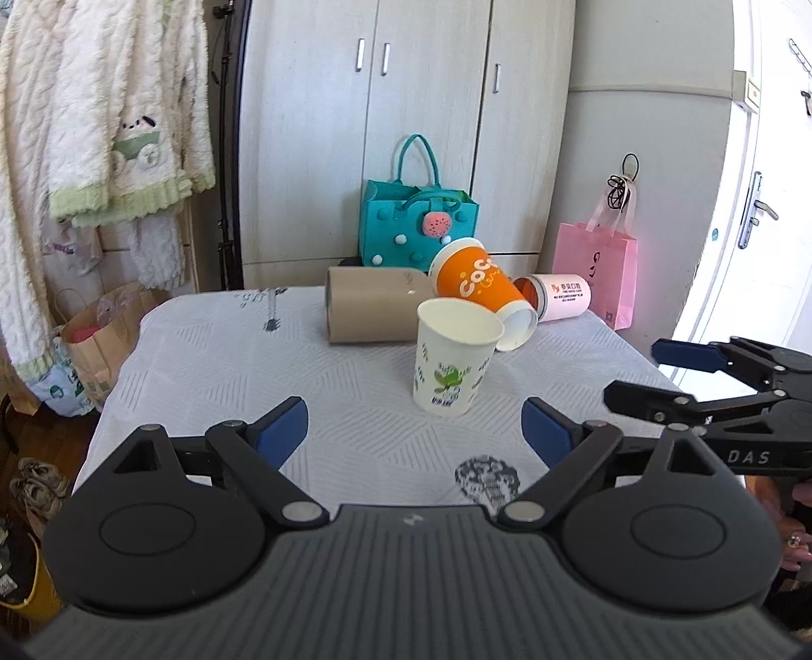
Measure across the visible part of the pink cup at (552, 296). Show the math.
Physical size ≈ 6.0 cm
Edge pixels: (552, 274), (552, 321)
Apparent size = 321 − 274 = 47 px
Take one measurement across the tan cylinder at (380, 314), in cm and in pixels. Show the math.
Physical size ≈ 7.5 cm
Edge pixels: (380, 267), (380, 342)
Apparent size = 342 − 267 = 75 px
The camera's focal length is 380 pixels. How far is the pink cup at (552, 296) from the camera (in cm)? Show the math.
Distance = focal length × physical size / apparent size = 380 × 6.0 / 47 = 48.5 cm
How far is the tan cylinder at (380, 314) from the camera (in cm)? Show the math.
Distance = focal length × physical size / apparent size = 380 × 7.5 / 75 = 38.0 cm
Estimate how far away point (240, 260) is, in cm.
99.0
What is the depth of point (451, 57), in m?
0.913
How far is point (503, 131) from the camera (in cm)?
107.9
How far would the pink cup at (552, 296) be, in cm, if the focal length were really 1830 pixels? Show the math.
Distance = focal length × physical size / apparent size = 1830 × 6.0 / 47 = 233.6 cm
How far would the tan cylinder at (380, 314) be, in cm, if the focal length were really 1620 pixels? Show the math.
Distance = focal length × physical size / apparent size = 1620 × 7.5 / 75 = 162.0 cm
